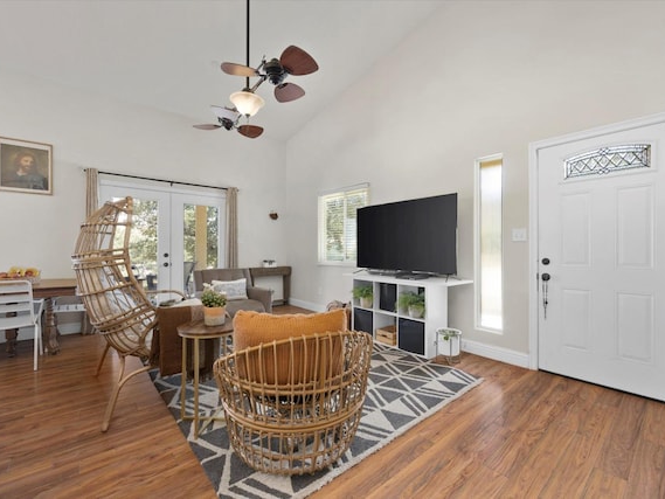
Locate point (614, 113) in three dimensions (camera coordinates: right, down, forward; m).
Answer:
(2.35, -1.13, 2.57)

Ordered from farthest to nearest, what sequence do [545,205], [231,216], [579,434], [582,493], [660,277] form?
[231,216], [545,205], [660,277], [579,434], [582,493]

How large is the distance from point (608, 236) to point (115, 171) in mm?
5966

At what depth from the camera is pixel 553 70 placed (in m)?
2.90

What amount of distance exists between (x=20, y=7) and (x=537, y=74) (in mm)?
5108

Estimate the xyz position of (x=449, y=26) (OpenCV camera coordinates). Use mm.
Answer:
(1390, -2648, 3721)

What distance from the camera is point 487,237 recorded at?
11.6 feet

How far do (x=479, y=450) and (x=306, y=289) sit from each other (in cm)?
446

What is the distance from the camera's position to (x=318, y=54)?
170 inches

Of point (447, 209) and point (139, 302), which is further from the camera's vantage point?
point (447, 209)

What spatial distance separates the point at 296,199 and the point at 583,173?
4.68 m

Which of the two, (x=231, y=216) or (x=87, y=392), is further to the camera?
(x=231, y=216)

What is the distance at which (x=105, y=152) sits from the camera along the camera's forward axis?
4671 millimetres

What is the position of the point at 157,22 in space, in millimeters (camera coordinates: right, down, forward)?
(-1926, -2497, 3559)

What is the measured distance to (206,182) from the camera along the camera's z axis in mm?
5578

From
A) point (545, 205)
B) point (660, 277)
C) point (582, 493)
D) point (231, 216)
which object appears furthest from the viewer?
point (231, 216)

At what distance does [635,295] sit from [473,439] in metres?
1.85

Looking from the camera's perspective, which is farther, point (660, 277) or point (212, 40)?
point (212, 40)

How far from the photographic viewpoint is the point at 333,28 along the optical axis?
13.0 feet

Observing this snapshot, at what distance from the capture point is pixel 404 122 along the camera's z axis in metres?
4.23

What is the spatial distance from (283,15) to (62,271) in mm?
4333

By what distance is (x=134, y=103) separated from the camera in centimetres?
488

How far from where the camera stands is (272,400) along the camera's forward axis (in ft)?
5.49
